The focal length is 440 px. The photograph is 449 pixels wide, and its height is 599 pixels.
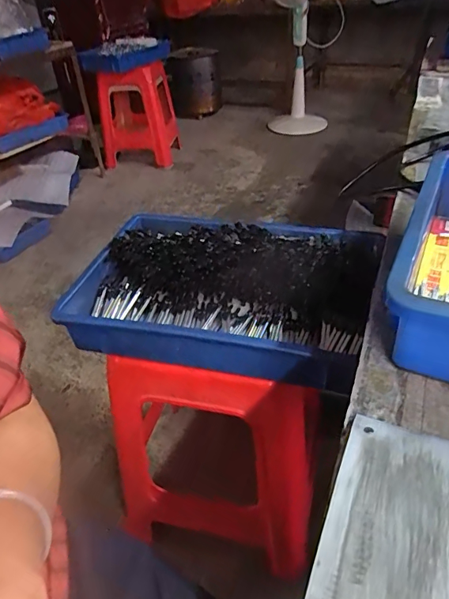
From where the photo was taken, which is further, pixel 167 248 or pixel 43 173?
pixel 43 173

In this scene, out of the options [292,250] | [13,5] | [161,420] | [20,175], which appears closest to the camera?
[292,250]

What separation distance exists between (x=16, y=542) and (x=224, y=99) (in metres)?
2.772

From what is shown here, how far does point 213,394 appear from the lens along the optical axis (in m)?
0.591

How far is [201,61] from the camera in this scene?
2.288 m

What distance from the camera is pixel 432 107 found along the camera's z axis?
2.799ft

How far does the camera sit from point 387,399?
0.322m

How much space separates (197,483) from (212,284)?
1.765 feet

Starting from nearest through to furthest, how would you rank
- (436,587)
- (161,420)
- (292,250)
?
(436,587) < (292,250) < (161,420)

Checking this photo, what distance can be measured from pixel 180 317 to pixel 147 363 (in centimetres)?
8.7

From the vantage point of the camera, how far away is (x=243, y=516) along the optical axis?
71.6cm

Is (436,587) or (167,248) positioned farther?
(167,248)

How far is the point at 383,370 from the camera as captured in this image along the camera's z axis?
13.63 inches

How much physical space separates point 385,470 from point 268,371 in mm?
273

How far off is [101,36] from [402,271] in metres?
2.097

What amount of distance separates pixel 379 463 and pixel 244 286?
1.243 ft

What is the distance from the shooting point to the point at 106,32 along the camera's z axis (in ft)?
6.365

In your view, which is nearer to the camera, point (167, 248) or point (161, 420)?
point (167, 248)

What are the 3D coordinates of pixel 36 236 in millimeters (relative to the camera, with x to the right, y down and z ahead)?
(-743, -249, 1741)

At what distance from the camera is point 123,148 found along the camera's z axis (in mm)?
2146

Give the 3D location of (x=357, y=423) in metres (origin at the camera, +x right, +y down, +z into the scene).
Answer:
(0.091, 0.084, 0.300)

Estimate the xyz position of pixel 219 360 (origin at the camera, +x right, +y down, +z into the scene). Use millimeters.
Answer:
(-7, 78, 557)

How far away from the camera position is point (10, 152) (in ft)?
6.235
